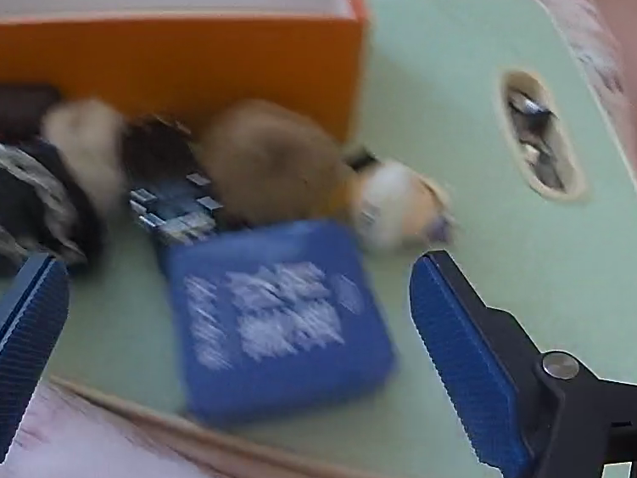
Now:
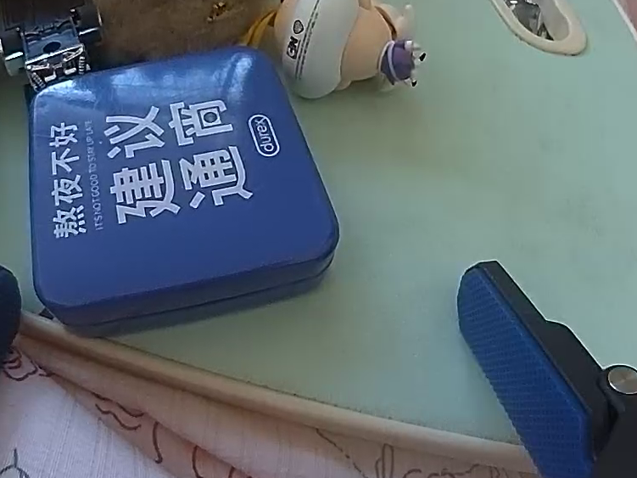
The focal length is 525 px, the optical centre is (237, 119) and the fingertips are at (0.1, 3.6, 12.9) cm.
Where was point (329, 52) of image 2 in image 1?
[393, 228]
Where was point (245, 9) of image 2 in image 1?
[325, 183]
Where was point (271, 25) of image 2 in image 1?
[344, 195]
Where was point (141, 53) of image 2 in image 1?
[248, 218]
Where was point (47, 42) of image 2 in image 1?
[174, 206]
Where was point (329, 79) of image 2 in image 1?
[392, 245]
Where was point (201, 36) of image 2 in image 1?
[293, 205]
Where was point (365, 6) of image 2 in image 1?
[419, 190]
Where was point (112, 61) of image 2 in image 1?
[226, 224]
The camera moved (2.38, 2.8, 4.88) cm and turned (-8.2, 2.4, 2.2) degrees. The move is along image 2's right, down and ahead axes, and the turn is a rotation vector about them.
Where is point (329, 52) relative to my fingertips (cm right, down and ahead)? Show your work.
Match in image 1: (393, 228)
Lens distortion: too large to triangulate
Estimated depth ≈ 13.9 cm
Right of the camera = (x - centre x) × depth / focal length = (329 - 237) × 13.9 / 525 = 2.4 cm
Down from the camera = (y - centre y) × depth / focal length = (52 - 119) × 13.9 / 525 = -1.8 cm
Offset = (right, down, depth) - fingertips = (2.4, -1.8, 13.9) - (0.1, 3.6, 12.9) = (2.3, -5.4, 1.0) cm
If I closed now, would that point be between the fingertips? no
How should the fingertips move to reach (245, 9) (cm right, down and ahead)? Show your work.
Match in image 1: (325, 183)
Lens distortion: small
Corrected for the turn = (325, 183) rotated by (8.2, -2.4, -2.2) degrees = (303, 104)
Disparity in y = 104 - 9 = 95 px
Pixels from centre = 104 - 119 = -15 px
Depth = (focal length × move down - pixels from centre × move ahead) / disparity = (525 × 2.8 - (-15) × 4.88) / 95 = (1470 - (-73.2)) / 95 = 1543.2 / 95 = 16.2 cm
Right of the camera = (x - centre x) × depth / focal length = (245 - 237) × 16.2 / 525 = 0.2 cm
Down from the camera = (y - centre y) × depth / focal length = (9 - 119) × 16.2 / 525 = -3.4 cm
Offset = (right, down, depth) - fingertips = (0.2, -3.4, 16.2) - (0.1, 3.6, 12.9) = (0.1, -7.0, 3.3) cm
If I closed now, would that point be between the fingertips? no
